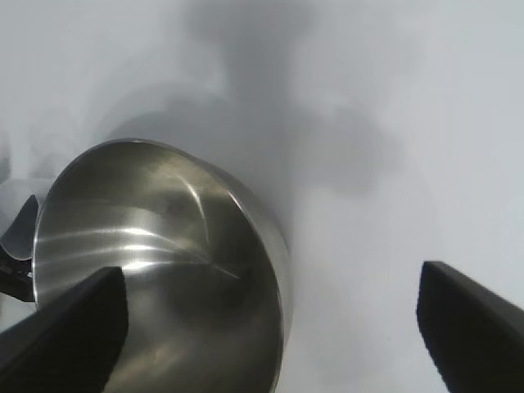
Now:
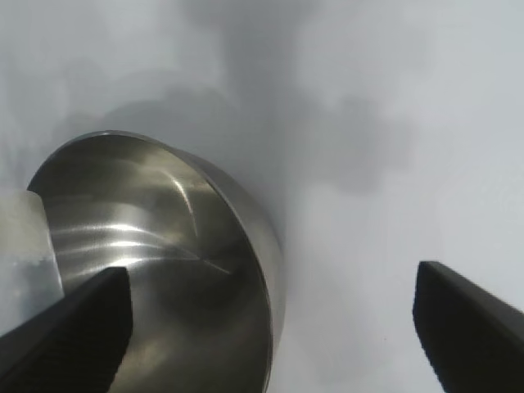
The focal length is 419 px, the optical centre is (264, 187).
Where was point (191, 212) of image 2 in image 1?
[204, 217]
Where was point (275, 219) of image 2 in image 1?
[284, 225]
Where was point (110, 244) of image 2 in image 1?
[124, 247]
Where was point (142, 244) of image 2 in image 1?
[153, 248]
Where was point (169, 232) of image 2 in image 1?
[181, 236]
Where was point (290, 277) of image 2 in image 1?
[297, 281]
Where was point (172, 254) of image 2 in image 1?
[182, 258]
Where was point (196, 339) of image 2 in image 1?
[205, 341]
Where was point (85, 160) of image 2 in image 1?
[104, 166]
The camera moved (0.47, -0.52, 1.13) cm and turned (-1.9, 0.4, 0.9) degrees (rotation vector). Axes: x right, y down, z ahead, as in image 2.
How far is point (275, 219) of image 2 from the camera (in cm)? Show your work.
In image 1: (284, 225)
Lens distortion: small
Corrected for the turn = (284, 225) rotated by (1.9, -0.4, -0.9) degrees = (282, 211)
Disparity in y = 211 − 219 = -8 px, too small to triangulate
Estimated depth ≈ 29.1 cm
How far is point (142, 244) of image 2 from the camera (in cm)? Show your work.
In image 1: (153, 248)
Lens distortion: small
Corrected for the turn = (153, 248) rotated by (1.9, -0.4, -0.9) degrees = (151, 236)
Disparity in x = 151 − 142 = 9 px, too small to triangulate
Estimated depth ≈ 32.7 cm
